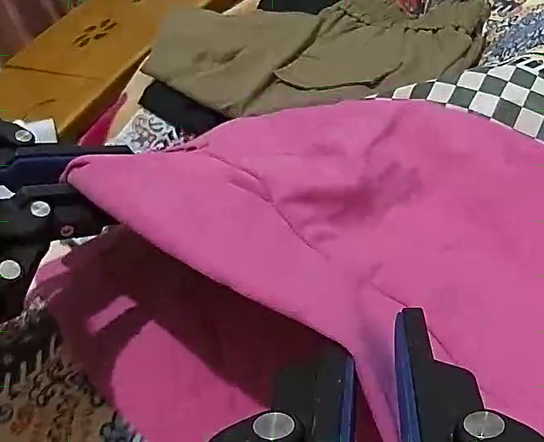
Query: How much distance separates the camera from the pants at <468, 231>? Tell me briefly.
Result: Approximately 19.9 centimetres.
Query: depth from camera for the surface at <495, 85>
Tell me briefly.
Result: Looks like 28.6 centimetres.
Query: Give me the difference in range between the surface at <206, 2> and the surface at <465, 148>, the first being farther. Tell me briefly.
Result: Depth difference is 50.7 centimetres.
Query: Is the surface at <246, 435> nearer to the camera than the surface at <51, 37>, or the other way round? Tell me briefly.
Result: The surface at <246, 435> is in front.
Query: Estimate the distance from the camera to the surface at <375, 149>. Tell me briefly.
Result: Looks like 22.9 centimetres.
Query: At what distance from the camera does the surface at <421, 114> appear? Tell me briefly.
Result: 24.3 centimetres from the camera.
